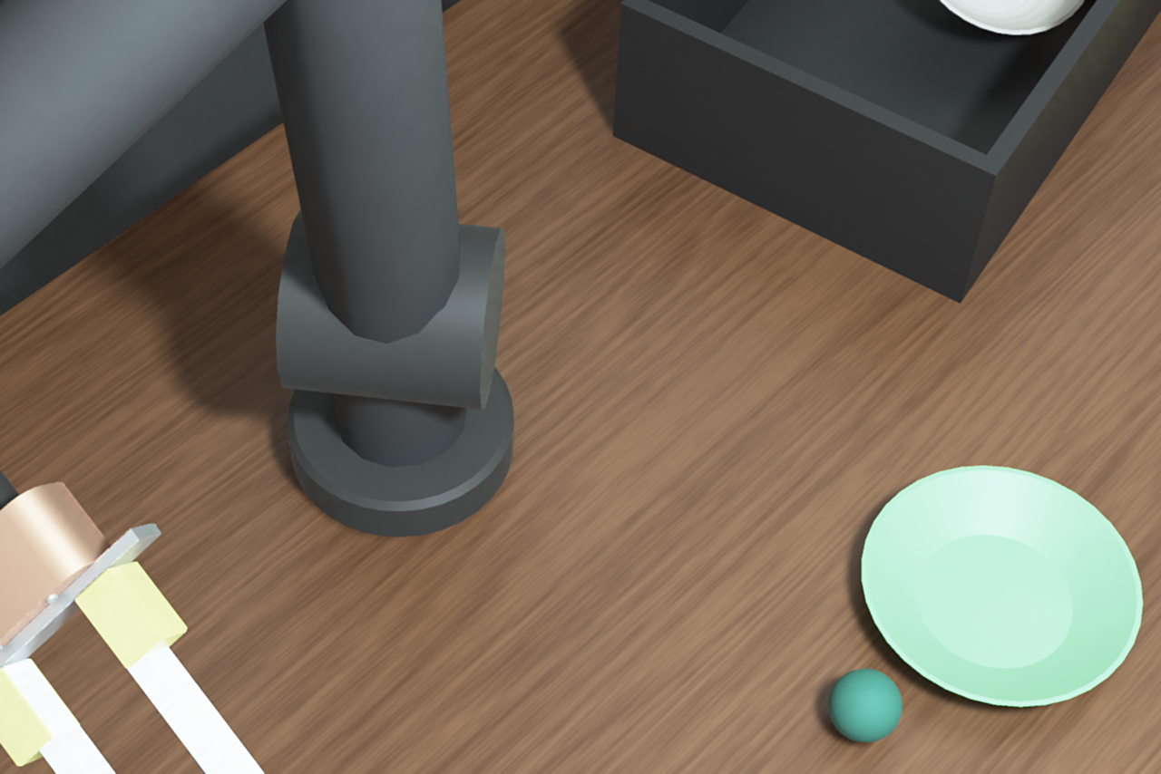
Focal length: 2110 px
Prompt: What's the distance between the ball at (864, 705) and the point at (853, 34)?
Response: 1.8ft

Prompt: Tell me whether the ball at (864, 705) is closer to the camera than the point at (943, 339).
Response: yes

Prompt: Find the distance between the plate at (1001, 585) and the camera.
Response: 4.0ft

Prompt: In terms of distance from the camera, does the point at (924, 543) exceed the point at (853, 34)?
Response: no

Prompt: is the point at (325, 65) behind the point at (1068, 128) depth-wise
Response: no

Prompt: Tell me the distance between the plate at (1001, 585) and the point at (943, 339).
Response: 0.6ft

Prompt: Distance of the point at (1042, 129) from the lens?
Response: 4.3ft

